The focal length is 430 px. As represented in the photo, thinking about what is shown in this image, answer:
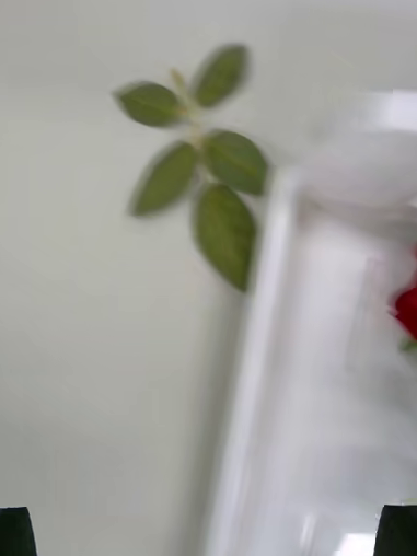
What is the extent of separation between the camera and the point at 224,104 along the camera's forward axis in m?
0.29

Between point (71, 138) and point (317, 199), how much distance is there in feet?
0.57

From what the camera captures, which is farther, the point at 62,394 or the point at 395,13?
the point at 62,394

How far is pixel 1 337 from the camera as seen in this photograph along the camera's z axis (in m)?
0.32

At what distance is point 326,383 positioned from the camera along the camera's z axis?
0.28 meters

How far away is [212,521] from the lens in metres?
0.27

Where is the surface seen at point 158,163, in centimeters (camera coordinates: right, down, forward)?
(-3.5, -7.8, 29.9)

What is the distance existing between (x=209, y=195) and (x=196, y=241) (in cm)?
3.2

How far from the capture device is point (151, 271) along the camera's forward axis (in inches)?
11.93

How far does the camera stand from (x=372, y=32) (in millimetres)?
281

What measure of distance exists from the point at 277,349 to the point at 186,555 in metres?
0.18

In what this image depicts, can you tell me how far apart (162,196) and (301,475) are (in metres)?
0.21

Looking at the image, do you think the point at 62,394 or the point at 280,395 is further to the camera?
the point at 62,394

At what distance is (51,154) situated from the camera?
308 millimetres

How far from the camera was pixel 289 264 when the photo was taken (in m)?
0.27

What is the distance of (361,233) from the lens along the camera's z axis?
276mm

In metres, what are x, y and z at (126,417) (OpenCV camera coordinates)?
(-0.060, 0.103, 0.309)

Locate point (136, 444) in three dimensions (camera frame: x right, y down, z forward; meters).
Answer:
(-0.053, 0.124, 0.309)

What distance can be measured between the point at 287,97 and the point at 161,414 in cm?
23.3

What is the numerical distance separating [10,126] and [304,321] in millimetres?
248
